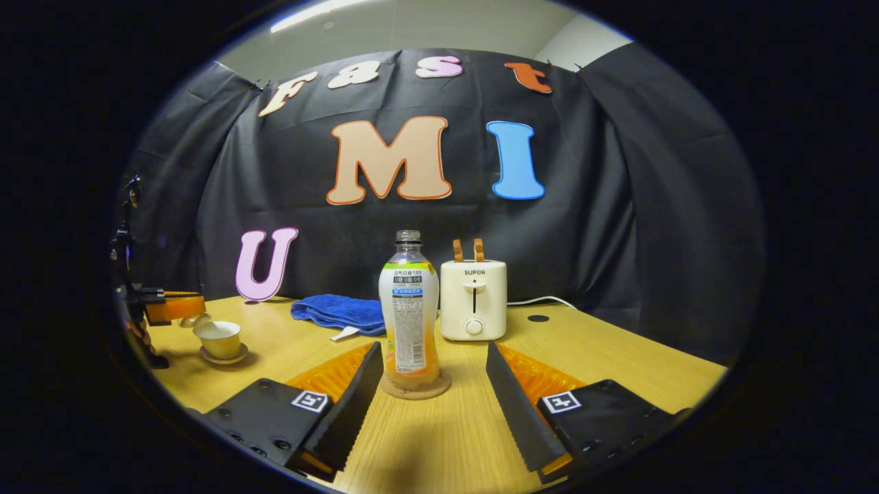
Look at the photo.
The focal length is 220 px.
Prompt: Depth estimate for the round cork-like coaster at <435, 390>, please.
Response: 0.235 metres

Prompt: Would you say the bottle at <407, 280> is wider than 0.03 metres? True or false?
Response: true

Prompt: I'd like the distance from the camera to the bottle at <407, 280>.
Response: 0.217 metres

